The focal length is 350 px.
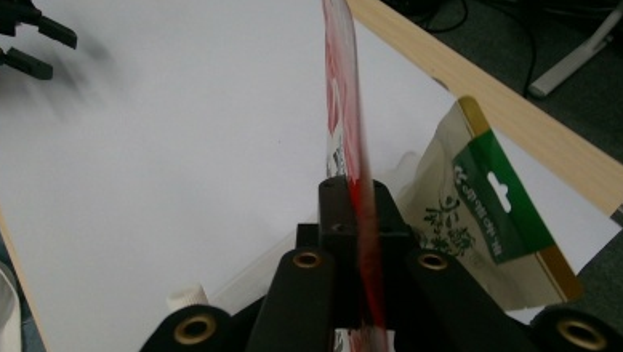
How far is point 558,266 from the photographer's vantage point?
17.8 cm

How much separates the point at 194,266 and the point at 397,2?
1.559 m

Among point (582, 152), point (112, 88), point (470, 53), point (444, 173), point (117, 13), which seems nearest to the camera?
point (444, 173)

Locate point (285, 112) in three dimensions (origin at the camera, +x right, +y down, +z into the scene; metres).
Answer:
(-0.031, -0.078, 0.431)

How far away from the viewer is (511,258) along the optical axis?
205mm

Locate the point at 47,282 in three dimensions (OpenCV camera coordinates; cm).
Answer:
(-25.7, 10.4, 33.8)

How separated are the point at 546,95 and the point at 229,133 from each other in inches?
53.73

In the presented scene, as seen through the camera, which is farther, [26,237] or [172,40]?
[172,40]

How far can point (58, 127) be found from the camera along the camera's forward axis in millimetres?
432

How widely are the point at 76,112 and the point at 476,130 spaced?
46.4 cm

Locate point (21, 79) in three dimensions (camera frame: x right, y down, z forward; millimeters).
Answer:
(-394, -132, 476)

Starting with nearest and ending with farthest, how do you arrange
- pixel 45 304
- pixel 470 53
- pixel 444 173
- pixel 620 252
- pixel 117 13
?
1. pixel 444 173
2. pixel 45 304
3. pixel 117 13
4. pixel 620 252
5. pixel 470 53

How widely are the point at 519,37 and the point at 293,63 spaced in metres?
1.469

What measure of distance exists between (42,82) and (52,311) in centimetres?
31.7

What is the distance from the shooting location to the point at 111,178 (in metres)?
0.393

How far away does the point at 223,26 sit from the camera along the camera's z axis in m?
0.514

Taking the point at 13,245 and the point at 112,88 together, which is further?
the point at 112,88

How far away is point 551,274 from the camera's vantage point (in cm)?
18.1

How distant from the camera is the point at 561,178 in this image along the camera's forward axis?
402 mm

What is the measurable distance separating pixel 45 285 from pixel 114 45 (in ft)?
1.114

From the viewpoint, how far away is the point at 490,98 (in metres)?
0.463

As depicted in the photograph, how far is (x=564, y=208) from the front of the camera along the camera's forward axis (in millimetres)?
361
